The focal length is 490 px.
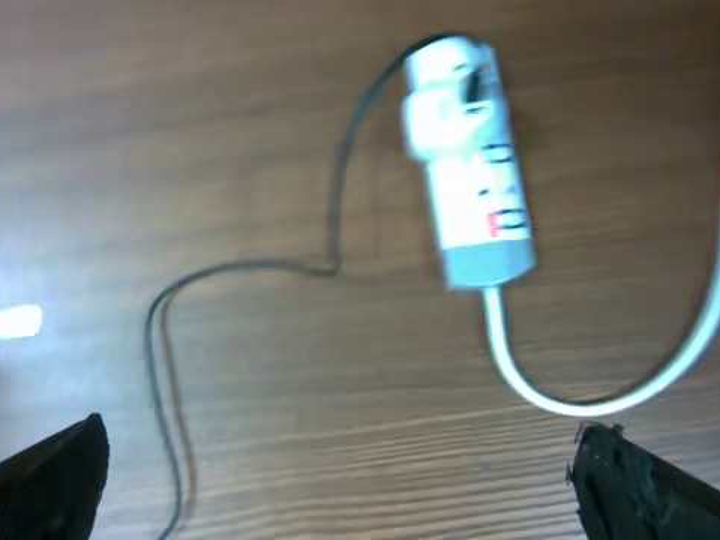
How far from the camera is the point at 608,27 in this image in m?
0.430

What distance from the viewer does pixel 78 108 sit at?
426mm

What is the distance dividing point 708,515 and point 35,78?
54.6 centimetres

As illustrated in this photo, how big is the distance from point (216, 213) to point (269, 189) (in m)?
0.049

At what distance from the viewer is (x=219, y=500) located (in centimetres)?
36.5

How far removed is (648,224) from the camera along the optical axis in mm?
397

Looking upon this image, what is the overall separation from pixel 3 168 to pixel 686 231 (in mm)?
581

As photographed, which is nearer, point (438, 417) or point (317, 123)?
point (438, 417)

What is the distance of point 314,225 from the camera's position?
0.402m

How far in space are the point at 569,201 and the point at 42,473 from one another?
405mm

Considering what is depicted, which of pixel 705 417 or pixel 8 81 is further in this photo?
pixel 8 81

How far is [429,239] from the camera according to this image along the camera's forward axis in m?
0.398

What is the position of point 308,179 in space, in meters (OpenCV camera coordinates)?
(-0.044, -0.077, 0.410)

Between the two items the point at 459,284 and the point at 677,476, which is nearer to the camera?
the point at 677,476

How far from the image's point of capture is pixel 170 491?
1.202 ft

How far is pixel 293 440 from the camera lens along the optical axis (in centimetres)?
37.2

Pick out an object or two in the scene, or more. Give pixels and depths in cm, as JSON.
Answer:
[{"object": "socket", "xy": [476, 165], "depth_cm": 38.2}]

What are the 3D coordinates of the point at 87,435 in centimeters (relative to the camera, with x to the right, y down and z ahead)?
(-5.0, 3.0, 8.6)
